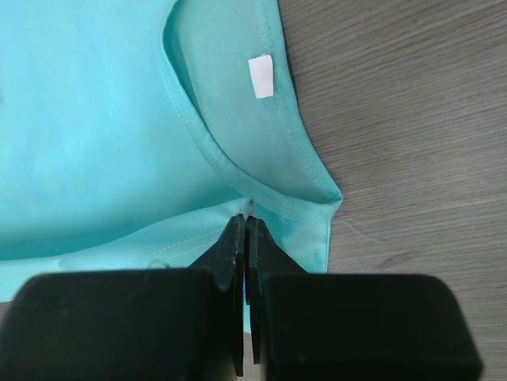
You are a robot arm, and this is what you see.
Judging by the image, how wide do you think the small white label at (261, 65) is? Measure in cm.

Close to 1.4 cm.

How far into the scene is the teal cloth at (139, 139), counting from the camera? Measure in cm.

Roughly 24.6 cm from the viewpoint.

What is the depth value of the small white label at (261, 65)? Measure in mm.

That's 201 mm.

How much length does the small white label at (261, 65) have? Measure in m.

It's 0.026 m long.

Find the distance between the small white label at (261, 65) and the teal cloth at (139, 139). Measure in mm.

Somewhere around 114 mm.

